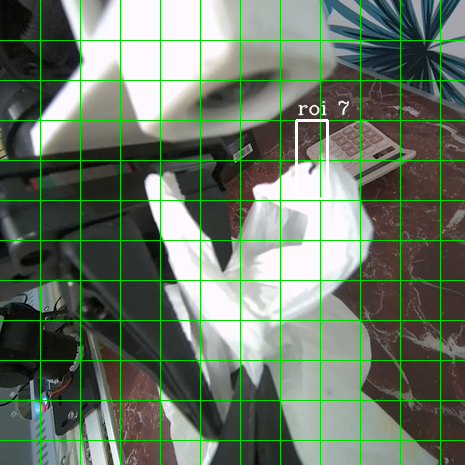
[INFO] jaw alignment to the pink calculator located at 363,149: 180 millimeters right, 4 millimeters up.
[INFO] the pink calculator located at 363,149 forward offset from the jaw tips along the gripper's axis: 385 millimeters.
